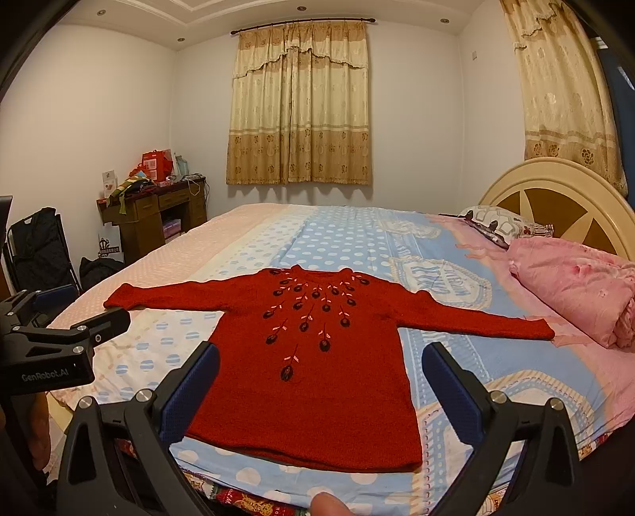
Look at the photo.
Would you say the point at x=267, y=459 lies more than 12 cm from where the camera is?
Yep
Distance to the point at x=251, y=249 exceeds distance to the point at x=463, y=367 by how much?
53.3 cm
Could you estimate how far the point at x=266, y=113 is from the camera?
205.1 cm
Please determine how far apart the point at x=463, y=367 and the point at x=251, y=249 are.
76.5 cm
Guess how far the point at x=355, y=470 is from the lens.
21.8 cm
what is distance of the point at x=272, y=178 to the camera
233.5 cm
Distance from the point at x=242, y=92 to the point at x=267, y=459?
284.8 cm
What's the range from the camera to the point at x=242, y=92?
196.1 cm
